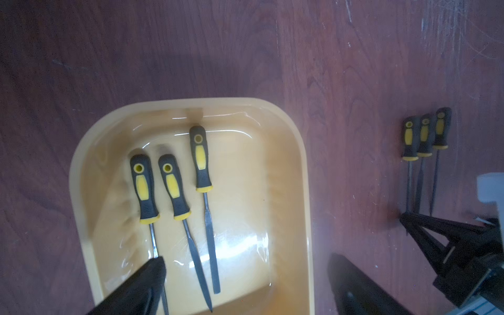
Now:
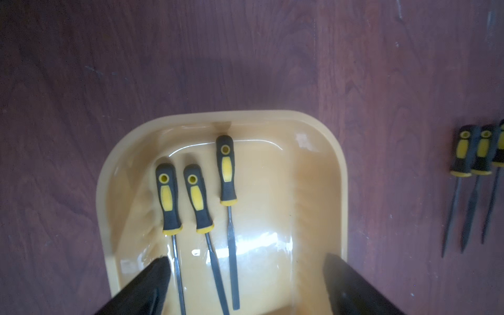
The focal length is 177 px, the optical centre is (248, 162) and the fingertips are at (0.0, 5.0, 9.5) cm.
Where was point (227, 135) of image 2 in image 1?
[200, 126]
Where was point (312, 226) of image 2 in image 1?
[283, 208]
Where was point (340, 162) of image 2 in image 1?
[300, 145]
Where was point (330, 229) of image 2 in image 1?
[296, 206]
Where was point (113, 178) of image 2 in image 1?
[86, 164]
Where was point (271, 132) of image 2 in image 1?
[241, 122]
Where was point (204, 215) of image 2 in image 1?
[180, 202]
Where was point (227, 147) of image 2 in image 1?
[200, 136]
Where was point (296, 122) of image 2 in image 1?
[262, 110]
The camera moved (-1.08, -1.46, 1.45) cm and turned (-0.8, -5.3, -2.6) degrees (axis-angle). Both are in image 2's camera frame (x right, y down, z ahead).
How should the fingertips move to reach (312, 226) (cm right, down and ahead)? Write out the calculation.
Match in image 1: (283, 208)
Lens distortion: small, but non-square pixels can throw off triangulation
Depth by eye ≈ 17.1 cm
Right of the camera ≈ 6.2 cm
Down from the camera ≈ 5.8 cm
From the fingertips = (right, down, depth) - fingertips = (6.2, 5.8, 17.1) - (0.0, 5.0, 9.5) = (6.2, 0.8, 7.6) cm
Would closing now pinch that exact spot? no
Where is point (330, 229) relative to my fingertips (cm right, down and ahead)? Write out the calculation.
Match in image 1: (296, 206)
Lens distortion: small
Corrected for the turn = (296, 206) rotated by (0.8, 5.3, 2.6) degrees = (312, 207)
Disparity in y = 207 - 229 = -22 px
Pixels from centre = 207 - 162 = 45 px
Depth = (focal length · move down - pixels from centre · move ahead) / disparity = (177 · (-1.46) - 45 · 1.45) / (-22) = (-258.42 - 65.25) / (-22) = -323.67 / (-22) = 14.7 cm
Right of the camera ≈ 6.8 cm
Down from the camera ≈ 5.2 cm
From the fingertips = (right, down, depth) - fingertips = (6.8, 5.2, 14.7) - (0.0, 5.0, 9.5) = (6.8, 0.2, 5.2) cm
Would closing now pinch that exact spot? no
